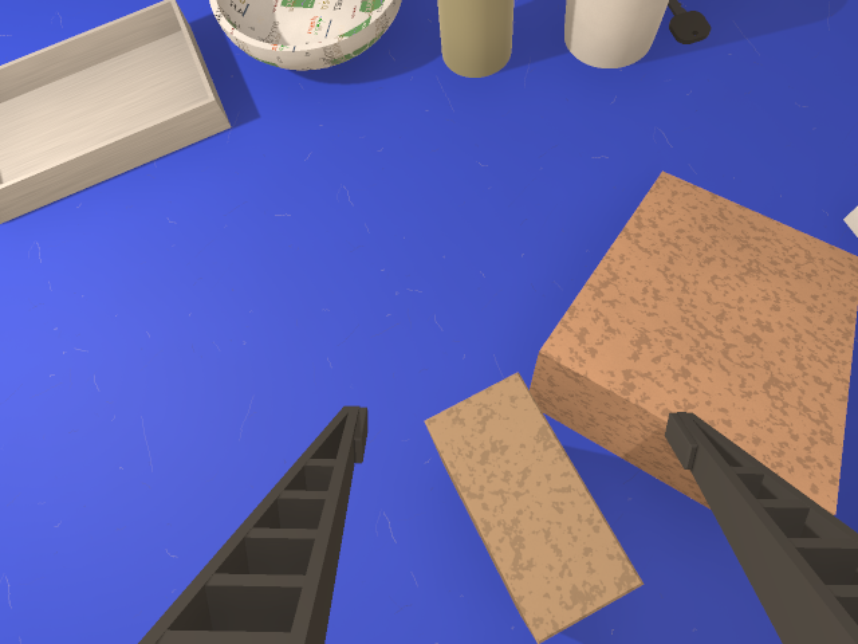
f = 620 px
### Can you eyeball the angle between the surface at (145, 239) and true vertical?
90 deg

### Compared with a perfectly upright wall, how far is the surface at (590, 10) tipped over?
2 deg

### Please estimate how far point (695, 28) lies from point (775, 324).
225mm

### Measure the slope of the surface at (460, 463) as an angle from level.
0 deg

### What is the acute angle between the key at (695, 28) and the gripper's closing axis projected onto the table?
72 deg

